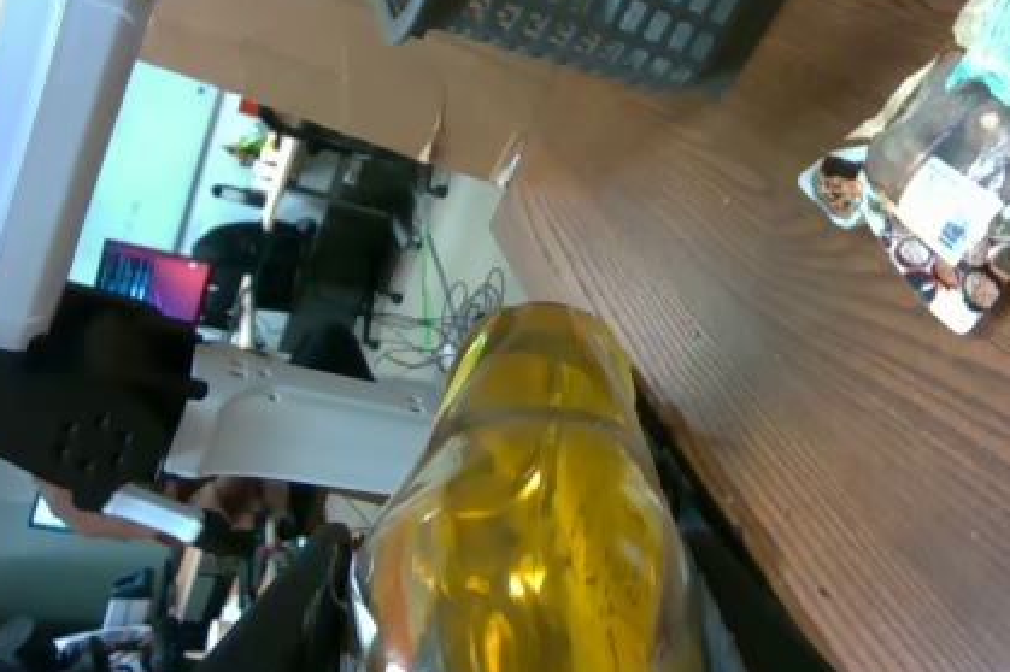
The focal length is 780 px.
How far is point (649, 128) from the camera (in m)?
0.749
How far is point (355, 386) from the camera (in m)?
0.466
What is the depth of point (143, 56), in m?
0.838
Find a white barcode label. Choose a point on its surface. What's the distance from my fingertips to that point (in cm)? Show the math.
Where the fingertips would meet: at (538, 570), depth ≈ 9.5 cm
White barcode label: at (946, 210), depth ≈ 40.8 cm
Ahead = object depth − fingertip depth = 40.8 − 9.5 = 31.3 cm
Right of the fingertips ≈ 21.3 cm
Down from the fingertips ≈ -7.3 cm
Distance = √(ahead² + right² + down²) = √(31.3² + 21.3² + (-7.3)²) = 38.6 cm
